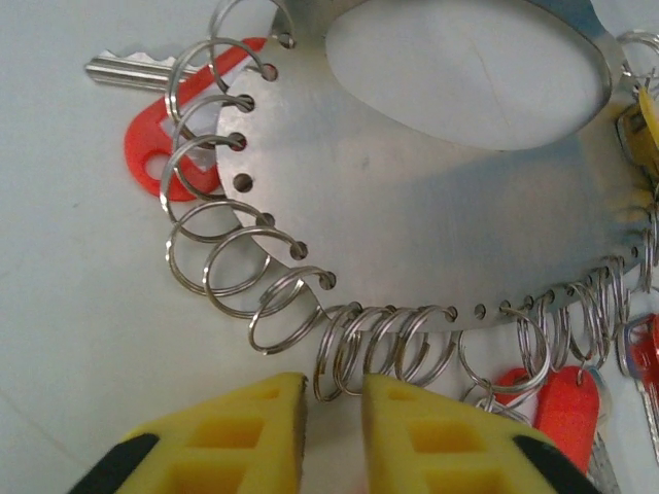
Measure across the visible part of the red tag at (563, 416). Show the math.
Real span ≈ 1.8 cm
Opposite edges: (537, 413), (596, 422)
Span in pixels = sqrt((596 - 537)^2 + (422 - 413)^2) = 60 px
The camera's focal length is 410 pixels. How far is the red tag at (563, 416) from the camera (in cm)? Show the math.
Depth = focal length * real span / span in pixels = 410 * 1.8 / 60 = 12.3 cm
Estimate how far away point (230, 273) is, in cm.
9.4
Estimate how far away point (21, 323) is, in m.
0.078
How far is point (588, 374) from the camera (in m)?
0.124
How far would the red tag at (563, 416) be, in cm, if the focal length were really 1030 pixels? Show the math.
Depth = focal length * real span / span in pixels = 1030 * 1.8 / 60 = 30.9 cm
